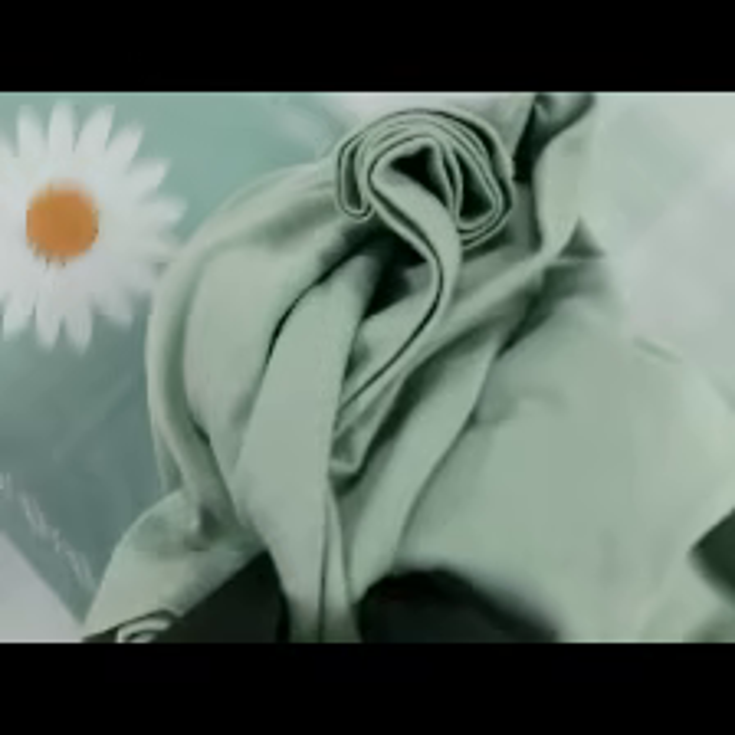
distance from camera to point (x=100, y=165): 13.9 inches
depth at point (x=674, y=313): 12.0 inches
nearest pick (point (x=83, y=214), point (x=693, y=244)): point (x=693, y=244)
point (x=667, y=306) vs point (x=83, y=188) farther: point (x=83, y=188)
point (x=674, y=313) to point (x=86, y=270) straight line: 10.2 inches
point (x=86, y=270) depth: 13.9 inches
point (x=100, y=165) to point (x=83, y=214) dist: 1.0 inches
